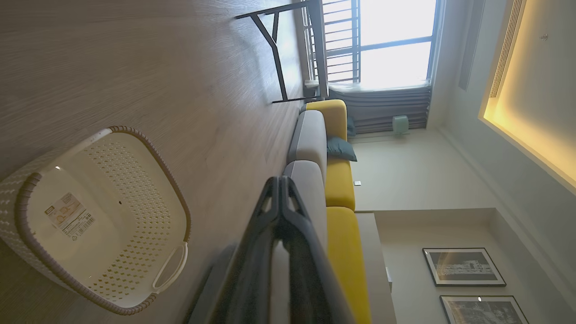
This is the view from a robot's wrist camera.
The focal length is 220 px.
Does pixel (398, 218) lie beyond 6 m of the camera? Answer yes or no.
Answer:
no
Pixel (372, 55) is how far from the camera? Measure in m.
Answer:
around 3.52 m
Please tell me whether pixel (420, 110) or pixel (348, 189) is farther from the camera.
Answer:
pixel (420, 110)
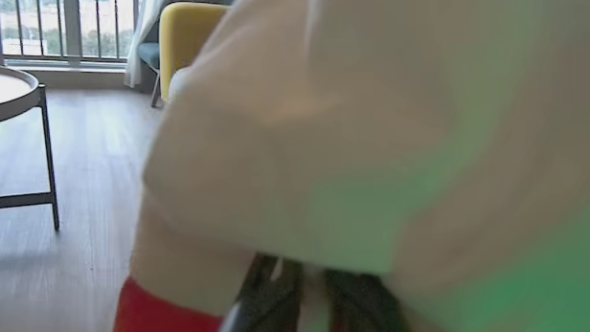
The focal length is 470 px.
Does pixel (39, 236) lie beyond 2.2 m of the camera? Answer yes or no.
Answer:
no
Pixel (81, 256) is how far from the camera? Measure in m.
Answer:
around 1.24 m
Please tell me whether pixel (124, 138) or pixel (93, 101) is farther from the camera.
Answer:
pixel (93, 101)
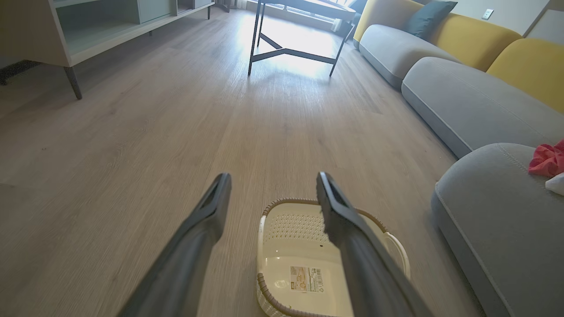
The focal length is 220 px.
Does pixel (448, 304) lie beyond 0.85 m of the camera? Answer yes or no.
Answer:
no
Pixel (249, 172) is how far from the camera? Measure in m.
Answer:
around 0.76 m
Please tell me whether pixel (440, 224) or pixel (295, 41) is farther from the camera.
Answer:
pixel (295, 41)
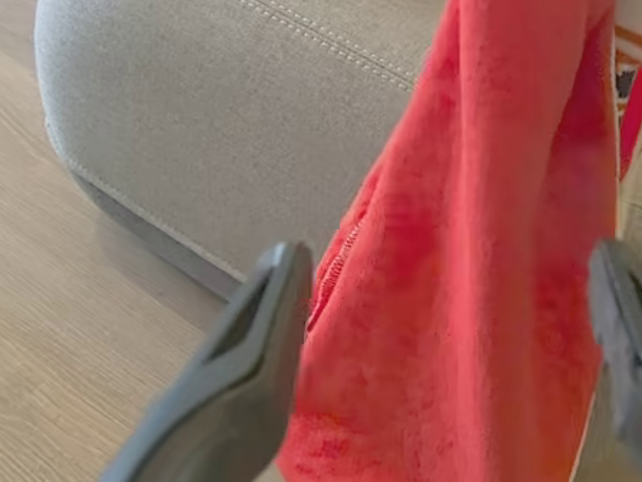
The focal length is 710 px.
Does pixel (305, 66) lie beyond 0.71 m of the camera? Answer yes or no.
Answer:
no
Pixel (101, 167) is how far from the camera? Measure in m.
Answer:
around 0.64 m
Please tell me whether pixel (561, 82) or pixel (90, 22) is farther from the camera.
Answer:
pixel (90, 22)
